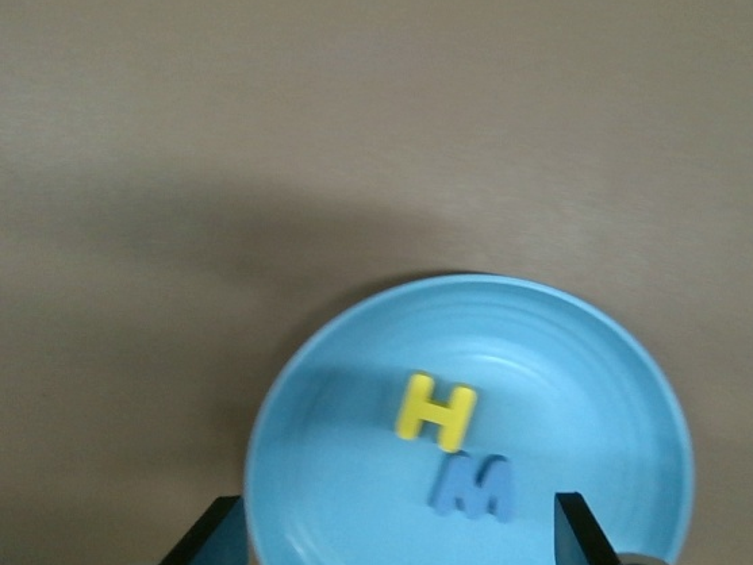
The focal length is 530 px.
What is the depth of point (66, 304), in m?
0.24
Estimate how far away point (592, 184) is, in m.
0.24
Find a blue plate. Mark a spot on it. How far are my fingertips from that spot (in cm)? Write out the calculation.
Where the fingertips would meet: pixel (401, 500), depth: about 16.4 cm
Blue plate: pixel (575, 410), depth: about 24.7 cm
Forward = object depth - fingertip depth = 24.7 - 16.4 = 8.3 cm
Right of the fingertips: about 7.7 cm
Down from the fingertips: about -1.3 cm
Straight-line distance = sqrt(forward^2 + right^2 + down^2) = sqrt(8.3^2 + 7.7^2 + (-1.3)^2) = 11.4 cm
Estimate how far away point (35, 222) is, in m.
0.23
